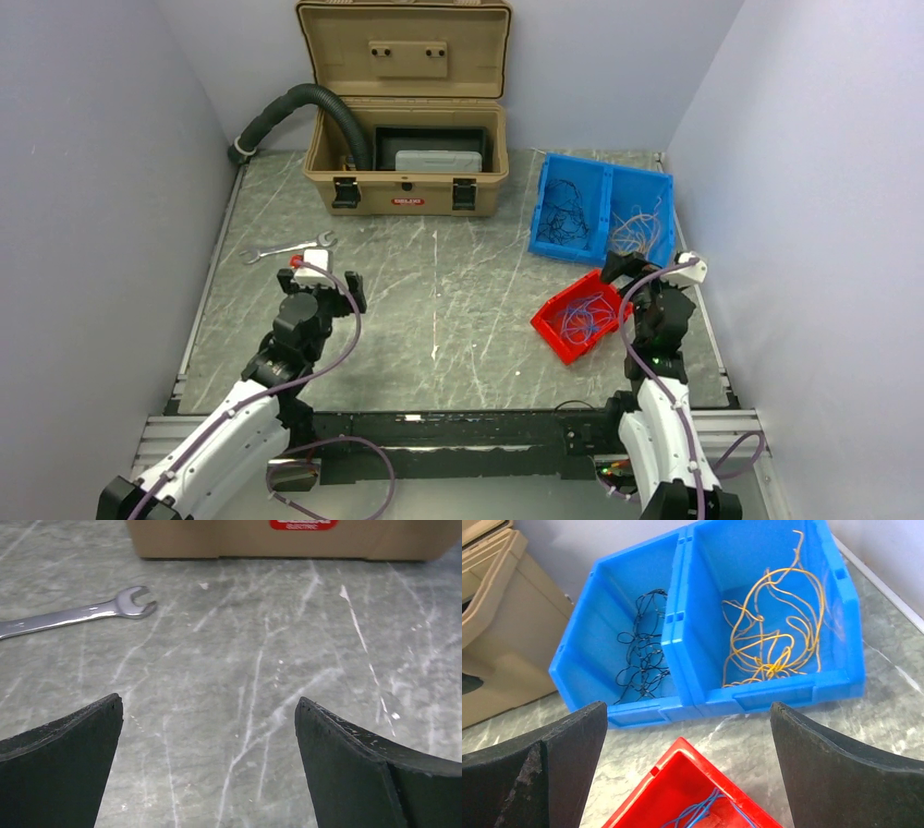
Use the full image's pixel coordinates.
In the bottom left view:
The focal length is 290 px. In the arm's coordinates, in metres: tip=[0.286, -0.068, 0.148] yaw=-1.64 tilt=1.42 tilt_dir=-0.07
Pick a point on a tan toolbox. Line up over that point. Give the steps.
Tan toolbox: at (218, 529)
Spot straight below the gripper: (204, 762)
Gap right in the picture ≈ 0.005 m
Gap up in the picture ≈ 0.247 m
Picture right, in the arm's axes = (cos(yaw), sin(yaw)) = (cos(-1.64), sin(-1.64)) = (-0.069, -0.998)
Picture up, in the arm's axes = (-sin(yaw), cos(yaw)) = (0.998, -0.069)
Move = gap right * picture right + gap up * picture up = 0.005 * (-0.069, -0.998) + 0.247 * (0.998, -0.069) = (0.246, -0.022) m
New position = tip + move = (0.286, -0.068) + (0.246, -0.022) = (0.532, -0.090) m
Distance to move = sqrt(0.246^2 + (-0.022)^2) = 0.247 m
Lined up to begin with (within 0.02 m)? 0.247 >= 0.02, so no
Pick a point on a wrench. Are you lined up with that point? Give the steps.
Wrench: at (46, 623)
Spot straight below the gripper: (204, 762)
Gap right in the picture ≈ -0.183 m
Gap up in the picture ≈ 0.143 m
Picture right, in the arm's axes = (cos(yaw), sin(yaw)) = (cos(-1.64), sin(-1.64)) = (-0.069, -0.998)
Picture up, in the arm's axes = (-sin(yaw), cos(yaw)) = (0.998, -0.069)
Move = gap right * picture right + gap up * picture up = -0.183 * (-0.069, -0.998) + 0.143 * (0.998, -0.069) = (0.155, 0.173) m
New position = tip + move = (0.286, -0.068) + (0.155, 0.173) = (0.441, 0.105) m
Distance to move = sqrt(0.155^2 + 0.173^2) = 0.232 m
Lined up (within 0.02 m)? 0.232 >= 0.02, so no
